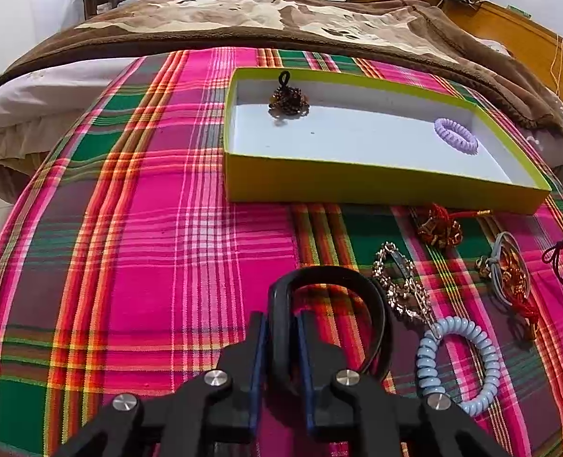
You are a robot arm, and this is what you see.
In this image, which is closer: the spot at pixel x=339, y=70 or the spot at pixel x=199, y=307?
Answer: Going with the spot at pixel x=199, y=307.
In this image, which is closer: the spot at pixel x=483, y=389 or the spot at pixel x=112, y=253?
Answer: Going with the spot at pixel x=483, y=389.
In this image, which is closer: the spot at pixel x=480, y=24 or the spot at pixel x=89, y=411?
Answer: Going with the spot at pixel x=89, y=411.
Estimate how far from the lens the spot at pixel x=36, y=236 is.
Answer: Roughly 14.0 centimeters.
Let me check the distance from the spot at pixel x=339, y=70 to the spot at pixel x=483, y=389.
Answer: Approximately 38.1 centimeters.
